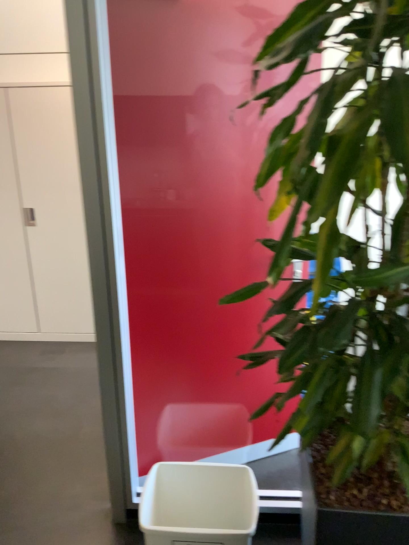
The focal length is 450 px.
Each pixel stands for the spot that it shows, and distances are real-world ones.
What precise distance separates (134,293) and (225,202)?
1.73 ft

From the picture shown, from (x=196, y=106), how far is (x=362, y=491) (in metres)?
1.36

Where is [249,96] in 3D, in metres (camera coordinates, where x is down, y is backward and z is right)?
(-0.67, -1.77, 0.18)

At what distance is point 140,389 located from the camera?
76.5 inches

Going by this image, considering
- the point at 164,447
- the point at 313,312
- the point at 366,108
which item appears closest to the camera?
the point at 366,108

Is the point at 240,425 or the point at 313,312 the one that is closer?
the point at 313,312

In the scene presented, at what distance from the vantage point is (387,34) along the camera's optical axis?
856 mm

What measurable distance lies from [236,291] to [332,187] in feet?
1.53

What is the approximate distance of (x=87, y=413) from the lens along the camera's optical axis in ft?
8.63

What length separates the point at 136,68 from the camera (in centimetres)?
158

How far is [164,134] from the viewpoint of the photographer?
1.68 metres

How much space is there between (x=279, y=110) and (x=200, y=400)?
1.31 m

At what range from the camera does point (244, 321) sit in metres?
2.05

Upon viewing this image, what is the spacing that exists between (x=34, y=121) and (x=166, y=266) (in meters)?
1.88

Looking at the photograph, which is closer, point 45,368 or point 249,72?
point 249,72

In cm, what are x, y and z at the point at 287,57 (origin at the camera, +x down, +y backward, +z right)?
(-37, -81, 15)

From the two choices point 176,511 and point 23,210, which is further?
point 23,210

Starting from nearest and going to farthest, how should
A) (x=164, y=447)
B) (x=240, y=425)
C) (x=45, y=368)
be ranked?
(x=164, y=447) < (x=240, y=425) < (x=45, y=368)

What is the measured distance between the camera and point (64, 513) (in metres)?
1.96

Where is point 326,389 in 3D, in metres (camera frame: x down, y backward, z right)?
(0.27, -1.00, 0.27)

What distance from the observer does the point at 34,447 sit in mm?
2365

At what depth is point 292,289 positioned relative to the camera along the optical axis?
994 mm

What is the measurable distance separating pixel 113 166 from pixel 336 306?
0.91 meters
